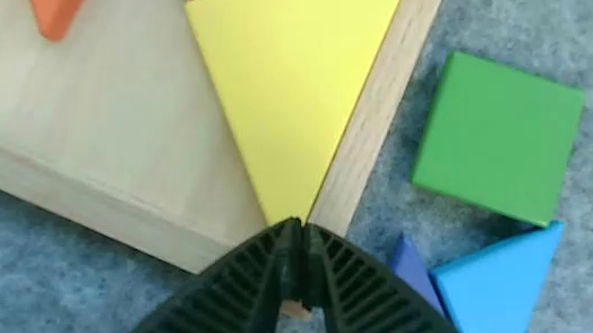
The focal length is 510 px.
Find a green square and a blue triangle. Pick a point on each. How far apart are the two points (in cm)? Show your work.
Green square: at (498, 141), depth ~ 12.7 cm
Blue triangle: at (488, 288), depth ~ 12.4 cm
Gap in the image plane ~ 3.6 cm
Depth gap = 12.7 - 12.4 = 0.3 cm
Straight-line distance = sqrt(gap in the image plane**2 + depth gap**2) = sqrt(3.6**2 + 0.3**2) = 3.6 cm
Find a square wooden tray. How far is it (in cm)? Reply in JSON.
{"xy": [99, 126], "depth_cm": 13.2}
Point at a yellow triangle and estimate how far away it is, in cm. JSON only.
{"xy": [290, 36], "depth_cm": 12.8}
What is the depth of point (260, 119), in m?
0.126
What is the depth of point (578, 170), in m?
0.137
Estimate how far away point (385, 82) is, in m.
0.128
